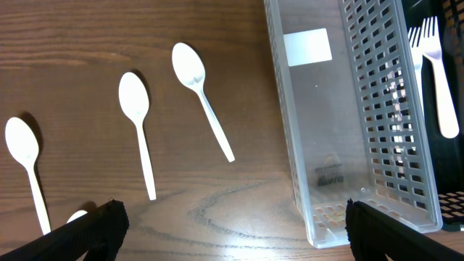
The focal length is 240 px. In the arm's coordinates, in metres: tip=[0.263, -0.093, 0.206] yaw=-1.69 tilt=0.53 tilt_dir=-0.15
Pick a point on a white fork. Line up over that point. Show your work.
White fork: at (429, 43)
Going straight down, the gripper lands at: (230, 168)
Gap right in the image ≈ 0.261 m
Gap up in the image ≈ 0.165 m
Image right, in the arm's axes = (cos(yaw), sin(yaw)) = (cos(-1.69), sin(-1.69)) = (-0.119, -0.993)
Image up, in the arm's axes = (-sin(yaw), cos(yaw)) = (0.993, -0.119)
Move = gap right · image right + gap up · image up = 0.261 · (-0.119, -0.993) + 0.165 · (0.993, -0.119) = (0.133, -0.279) m
New position = tip + move = (0.263, -0.093) + (0.133, -0.279) = (0.396, -0.372) m
Distance to move = √(0.133² + (-0.279)²) = 0.309 m
Lined up to begin with (within 0.02 m)? 0.309 ≥ 0.02, so no
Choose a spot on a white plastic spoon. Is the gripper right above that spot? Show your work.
White plastic spoon: at (134, 101)
Going straight down, the gripper lands at: (230, 168)
Gap right in the image ≈ -0.127 m
Gap up in the image ≈ 0.086 m
Image right, in the arm's axes = (cos(yaw), sin(yaw)) = (cos(-1.69), sin(-1.69)) = (-0.119, -0.993)
Image up, in the arm's axes = (-sin(yaw), cos(yaw)) = (0.993, -0.119)
Move = gap right · image right + gap up · image up = -0.127 · (-0.119, -0.993) + 0.086 · (0.993, -0.119) = (0.101, 0.116) m
New position = tip + move = (0.263, -0.093) + (0.101, 0.116) = (0.364, 0.023) m
Distance to move = √(0.101² + 0.116²) = 0.154 m
Lined up (within 0.02 m)? 0.154 ≥ 0.02, so no
